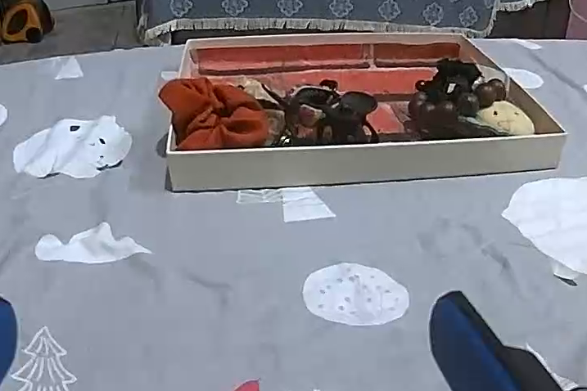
width across the orange scrunchie	72 mm
camera depth of the orange scrunchie	397 mm
